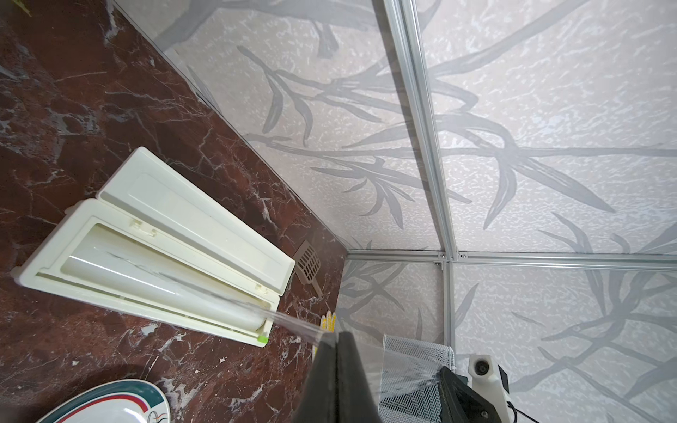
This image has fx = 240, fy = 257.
the spot at (298,77) vs the spot at (254,167) nearer: The spot at (298,77).
closer to camera (the spot at (565,246) vs the spot at (268,15)): The spot at (268,15).
camera depth of the spot at (114,241): 27.4 cm.
3D dist the spot at (268,15) to the spot at (565,246): 86.1 cm.
the spot at (114,241) ↔ the spot at (254,167) distance: 31.8 cm.
the spot at (419,16) to the spot at (298,77) dist: 20.4 cm.
lens-to-spot at (528,400) distance: 58.0 cm.
depth to the spot at (419,16): 30.5 cm.
